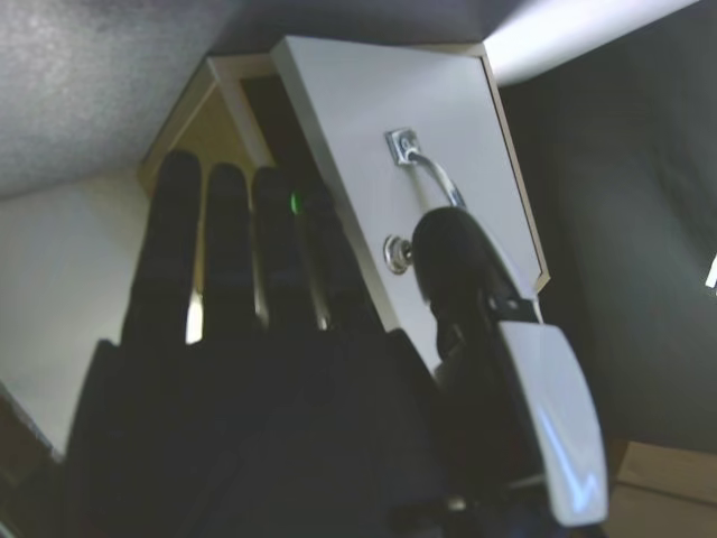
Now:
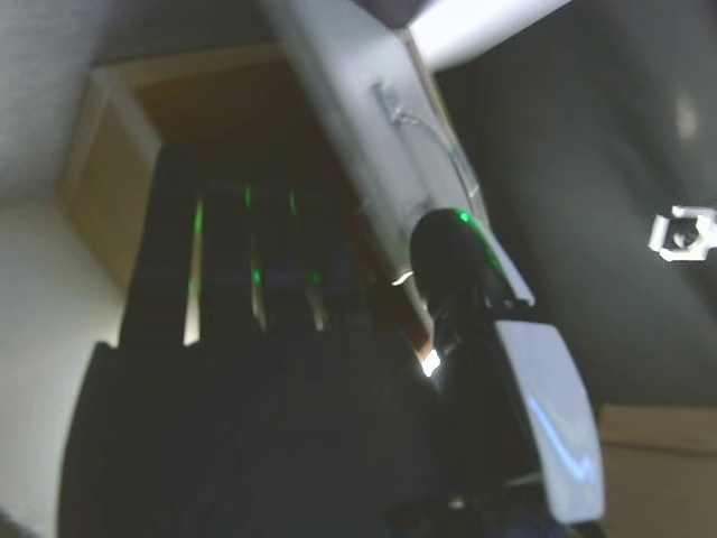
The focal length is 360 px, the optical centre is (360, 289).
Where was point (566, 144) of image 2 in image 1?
[625, 169]
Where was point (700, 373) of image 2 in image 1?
out of view
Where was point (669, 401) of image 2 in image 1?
[704, 447]
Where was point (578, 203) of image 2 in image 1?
[631, 231]
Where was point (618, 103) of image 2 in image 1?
[686, 133]
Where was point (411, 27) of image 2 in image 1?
[485, 43]
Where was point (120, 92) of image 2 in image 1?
[228, 82]
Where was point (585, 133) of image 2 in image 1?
[647, 160]
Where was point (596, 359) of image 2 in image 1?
[630, 393]
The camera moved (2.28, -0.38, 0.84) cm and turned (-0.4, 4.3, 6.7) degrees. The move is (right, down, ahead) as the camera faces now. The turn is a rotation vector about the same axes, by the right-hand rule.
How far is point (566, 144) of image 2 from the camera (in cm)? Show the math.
In image 1: (625, 169)
Lens distortion: too large to triangulate
Depth by eye ≈ 74.4 cm
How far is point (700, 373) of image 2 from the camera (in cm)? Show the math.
In image 1: out of view, so can't triangulate
Depth by eye ≈ 82.8 cm
